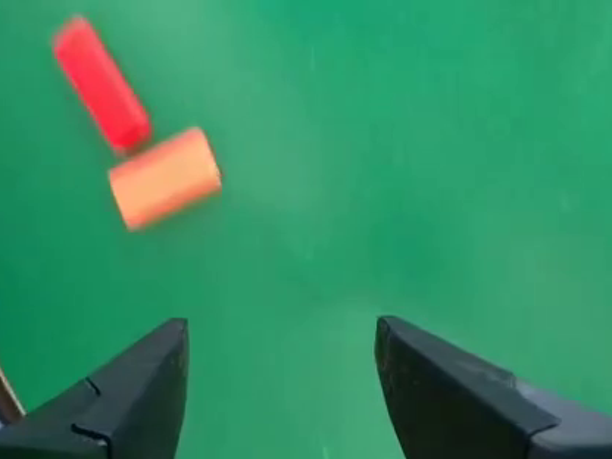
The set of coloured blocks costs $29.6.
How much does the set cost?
$29.6
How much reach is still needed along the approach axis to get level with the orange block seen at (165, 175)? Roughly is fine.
about 20 cm
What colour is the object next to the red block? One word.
Orange
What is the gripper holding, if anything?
The gripper isn't holding anything.
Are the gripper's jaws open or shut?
Open, spread apart
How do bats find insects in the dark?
Many bats make high-pitched calls and listen for the echoes.
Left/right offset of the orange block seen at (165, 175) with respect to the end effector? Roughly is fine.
left: 6 cm
